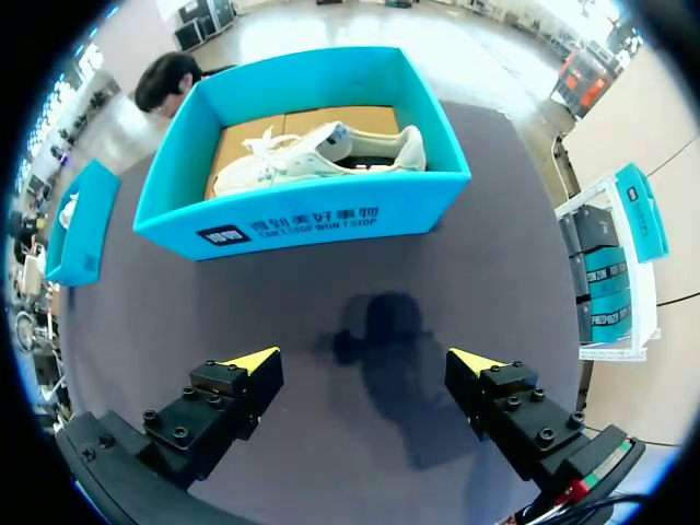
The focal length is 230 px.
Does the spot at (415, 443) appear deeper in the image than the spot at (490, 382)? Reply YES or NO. YES
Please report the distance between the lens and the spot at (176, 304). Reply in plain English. The camera is 0.28 m from the spot at (176, 304).
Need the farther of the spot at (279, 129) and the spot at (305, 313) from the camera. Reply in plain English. The spot at (279, 129).
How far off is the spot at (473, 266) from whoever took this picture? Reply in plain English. About 0.31 m.
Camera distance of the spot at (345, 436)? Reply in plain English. Maybe 0.25 m.
